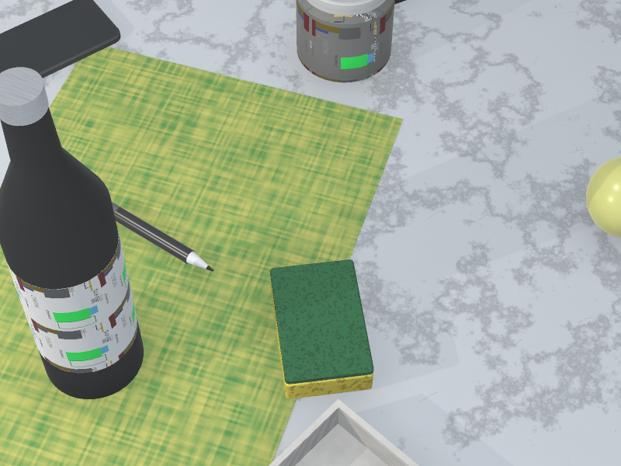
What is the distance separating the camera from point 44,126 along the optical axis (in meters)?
0.70

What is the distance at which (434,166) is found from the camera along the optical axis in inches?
40.83

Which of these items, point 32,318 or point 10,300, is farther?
point 10,300

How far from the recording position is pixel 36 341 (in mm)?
863

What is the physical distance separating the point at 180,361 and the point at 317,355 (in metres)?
0.11

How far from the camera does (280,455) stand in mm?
845

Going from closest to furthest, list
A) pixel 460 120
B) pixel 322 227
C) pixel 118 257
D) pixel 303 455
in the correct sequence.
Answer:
pixel 118 257, pixel 303 455, pixel 322 227, pixel 460 120

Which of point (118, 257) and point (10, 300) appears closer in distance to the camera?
point (118, 257)

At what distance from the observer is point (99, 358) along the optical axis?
0.86 meters

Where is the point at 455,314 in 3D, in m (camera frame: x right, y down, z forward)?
(0.114, 0.065, 0.948)

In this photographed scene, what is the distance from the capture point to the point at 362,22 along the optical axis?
1.03 m

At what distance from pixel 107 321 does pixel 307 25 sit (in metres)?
0.35

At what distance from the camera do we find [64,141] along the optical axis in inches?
41.45

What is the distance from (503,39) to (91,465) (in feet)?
1.80

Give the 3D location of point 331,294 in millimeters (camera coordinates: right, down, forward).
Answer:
(16, 47, 923)

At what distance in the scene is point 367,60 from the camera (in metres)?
1.07

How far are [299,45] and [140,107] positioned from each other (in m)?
0.15

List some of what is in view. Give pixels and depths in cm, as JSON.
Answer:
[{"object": "bottle", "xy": [64, 251], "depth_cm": 75.3}, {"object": "sponge", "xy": [320, 329], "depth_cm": 90.5}]
